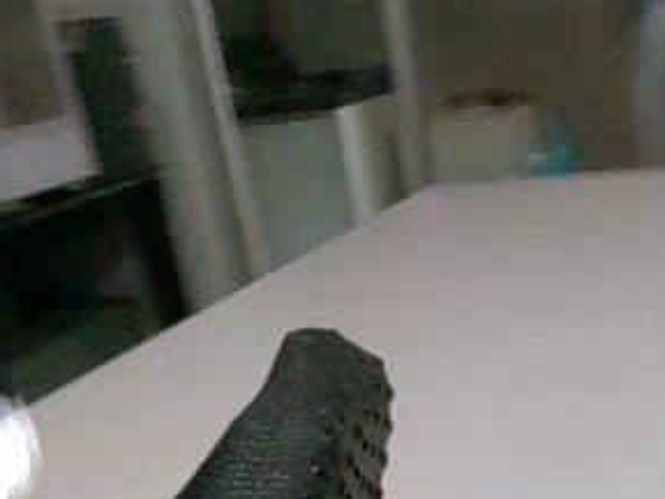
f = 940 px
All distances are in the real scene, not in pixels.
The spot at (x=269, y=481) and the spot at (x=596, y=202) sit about 82.1 cm from each other.
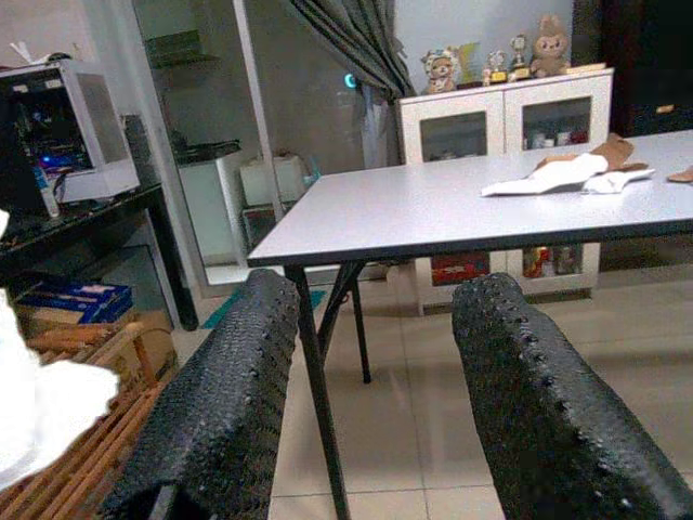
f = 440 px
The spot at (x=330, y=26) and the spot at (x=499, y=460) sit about 187.6 cm from each other.
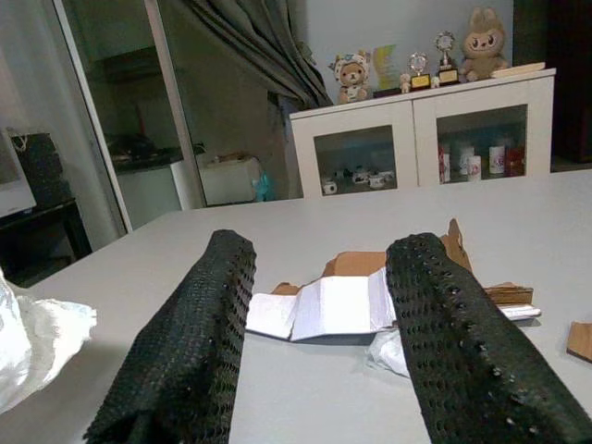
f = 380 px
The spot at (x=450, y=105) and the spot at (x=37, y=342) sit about 107.3 cm from each other.
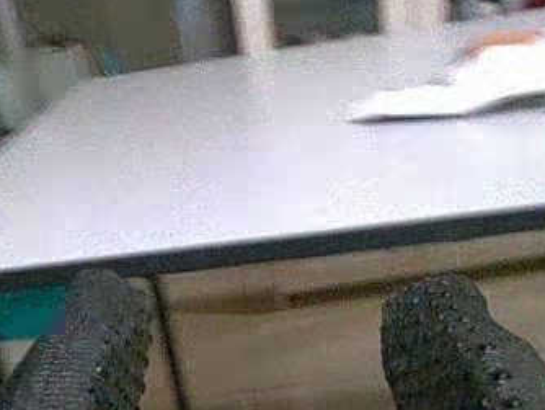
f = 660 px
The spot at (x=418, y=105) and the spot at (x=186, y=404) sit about 84.6 cm from each other.
